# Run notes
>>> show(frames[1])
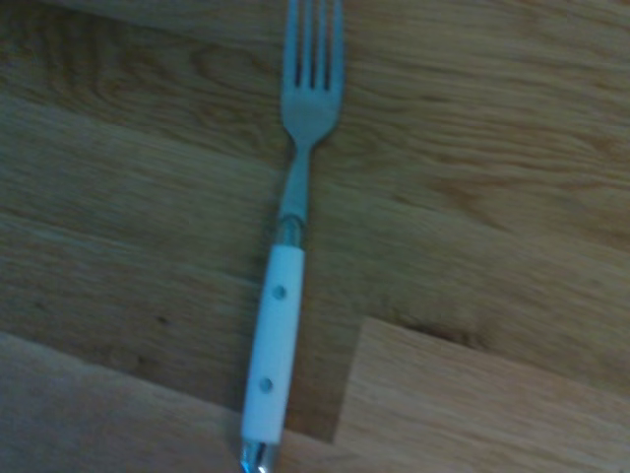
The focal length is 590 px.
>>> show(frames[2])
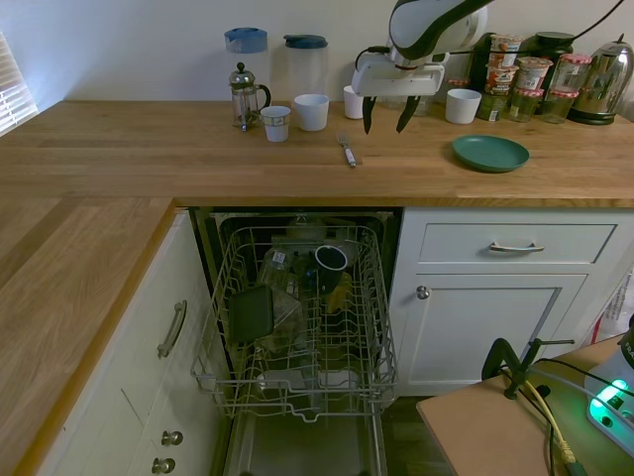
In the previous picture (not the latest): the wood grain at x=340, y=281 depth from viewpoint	25.0 centimeters
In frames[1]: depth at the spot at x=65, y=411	24.3 centimeters
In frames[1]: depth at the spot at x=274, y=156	26.7 centimeters
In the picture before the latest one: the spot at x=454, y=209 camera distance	25.4 centimeters
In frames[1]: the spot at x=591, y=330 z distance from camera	23.8 centimeters
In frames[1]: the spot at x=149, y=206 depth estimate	26.4 centimeters
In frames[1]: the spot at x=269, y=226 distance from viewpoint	25.8 centimeters
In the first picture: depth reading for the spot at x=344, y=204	25.8 centimeters
